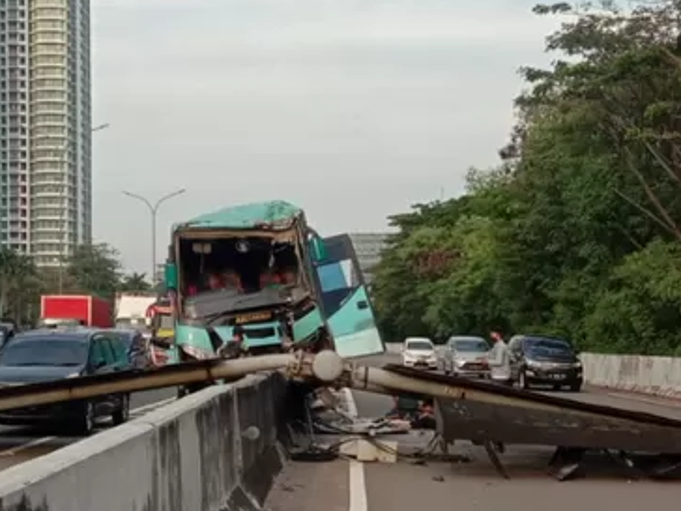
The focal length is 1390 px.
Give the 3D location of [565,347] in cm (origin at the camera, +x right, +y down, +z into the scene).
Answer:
(668, 274, 4183)

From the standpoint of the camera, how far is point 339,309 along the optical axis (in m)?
25.2

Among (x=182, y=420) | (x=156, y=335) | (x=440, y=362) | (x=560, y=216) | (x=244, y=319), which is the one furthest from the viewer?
(x=560, y=216)

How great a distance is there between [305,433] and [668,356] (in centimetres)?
2606

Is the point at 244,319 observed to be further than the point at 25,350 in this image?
Yes

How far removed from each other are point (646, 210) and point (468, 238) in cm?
2617

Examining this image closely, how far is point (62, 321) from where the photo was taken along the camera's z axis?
183 feet

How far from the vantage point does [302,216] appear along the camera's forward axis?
2561 cm

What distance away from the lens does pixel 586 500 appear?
1375cm

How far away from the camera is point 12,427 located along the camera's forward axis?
69.9 feet

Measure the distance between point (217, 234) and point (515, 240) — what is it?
3911 cm

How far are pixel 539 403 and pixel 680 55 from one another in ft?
98.6

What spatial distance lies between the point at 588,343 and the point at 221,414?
46.4m

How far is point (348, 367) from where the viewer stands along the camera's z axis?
57.3 feet

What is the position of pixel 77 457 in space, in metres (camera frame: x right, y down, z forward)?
(-1.11, 0.86, 5.79)

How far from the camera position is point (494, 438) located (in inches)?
597

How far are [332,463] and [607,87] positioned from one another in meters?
32.6

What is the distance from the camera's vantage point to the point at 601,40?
4702 cm

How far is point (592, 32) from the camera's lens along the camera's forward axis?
47195mm

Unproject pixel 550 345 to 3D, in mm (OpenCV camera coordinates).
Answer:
(6235, 2683, 41795)

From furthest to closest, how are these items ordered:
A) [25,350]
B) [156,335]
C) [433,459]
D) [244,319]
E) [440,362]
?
[440,362] > [156,335] > [244,319] > [25,350] > [433,459]

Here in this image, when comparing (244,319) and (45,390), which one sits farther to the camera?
(244,319)

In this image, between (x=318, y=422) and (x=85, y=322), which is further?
(x=85, y=322)
